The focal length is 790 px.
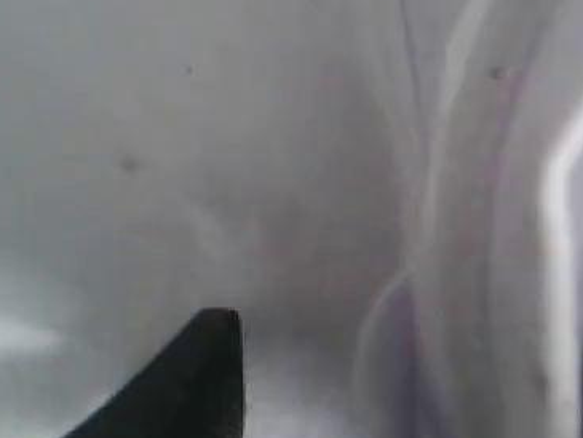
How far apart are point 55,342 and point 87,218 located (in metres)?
0.024

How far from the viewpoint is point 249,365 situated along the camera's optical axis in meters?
0.129

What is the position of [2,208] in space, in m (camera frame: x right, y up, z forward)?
(-0.041, 0.002, 0.118)

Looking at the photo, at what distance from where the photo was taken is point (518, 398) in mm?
106

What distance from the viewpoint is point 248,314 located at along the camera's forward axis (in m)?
0.126

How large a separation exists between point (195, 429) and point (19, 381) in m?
0.052

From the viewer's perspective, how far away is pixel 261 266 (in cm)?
12.2

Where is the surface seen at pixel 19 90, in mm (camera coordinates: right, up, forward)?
(-36, 17, 109)

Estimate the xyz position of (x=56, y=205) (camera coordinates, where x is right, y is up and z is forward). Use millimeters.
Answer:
(-34, 2, 119)

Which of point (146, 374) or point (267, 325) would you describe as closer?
point (146, 374)

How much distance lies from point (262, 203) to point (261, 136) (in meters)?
0.010

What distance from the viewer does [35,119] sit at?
111 millimetres

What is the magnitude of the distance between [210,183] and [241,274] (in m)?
0.016

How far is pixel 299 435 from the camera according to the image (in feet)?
0.438

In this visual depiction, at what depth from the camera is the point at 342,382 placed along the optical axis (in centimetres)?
12.8

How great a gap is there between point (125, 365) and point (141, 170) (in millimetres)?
35

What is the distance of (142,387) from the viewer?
0.311ft

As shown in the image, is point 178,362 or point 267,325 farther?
point 267,325

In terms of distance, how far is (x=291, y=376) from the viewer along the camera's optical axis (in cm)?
12.9

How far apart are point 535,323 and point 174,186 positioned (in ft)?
0.181

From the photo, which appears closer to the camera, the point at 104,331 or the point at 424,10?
the point at 424,10
